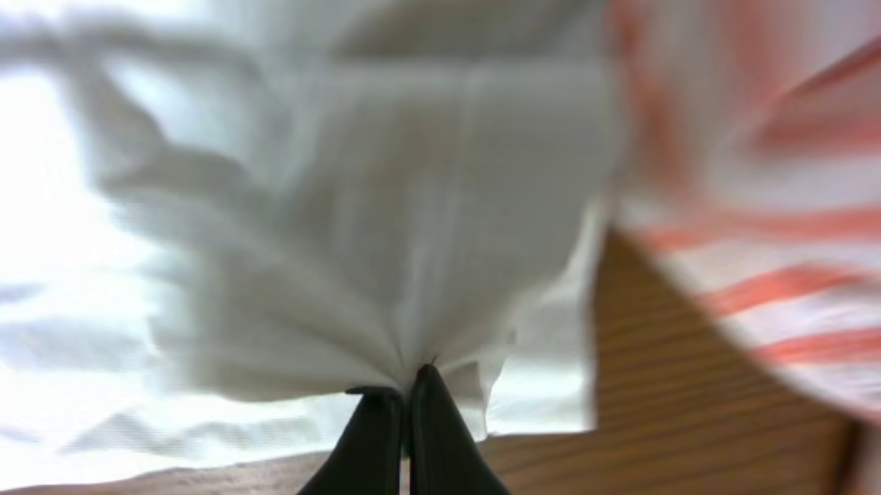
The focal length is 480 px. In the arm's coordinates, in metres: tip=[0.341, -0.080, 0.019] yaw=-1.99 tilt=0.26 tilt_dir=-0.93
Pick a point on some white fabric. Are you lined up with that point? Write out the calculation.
White fabric: at (255, 230)
Going straight down, the gripper lands at: (395, 351)
Error right in the picture ~ -0.033 m
Error up in the picture ~ 0.030 m
Picture right, in the arm's axes = (cos(yaw), sin(yaw)) = (cos(-1.99), sin(-1.99)) = (-0.407, -0.913)
Picture up, in the arm's axes = (-sin(yaw), cos(yaw)) = (0.913, -0.407)
Move = error right * picture right + error up * picture up = -0.033 * (-0.407, -0.913) + 0.030 * (0.913, -0.407) = (0.041, 0.018) m
New position = tip + move = (0.341, -0.080) + (0.041, 0.018) = (0.382, -0.062) m
Length of the move = sqrt(0.041**2 + 0.018**2) = 0.045 m
Lined up (within 0.02 m)? 0.045 >= 0.02, so no
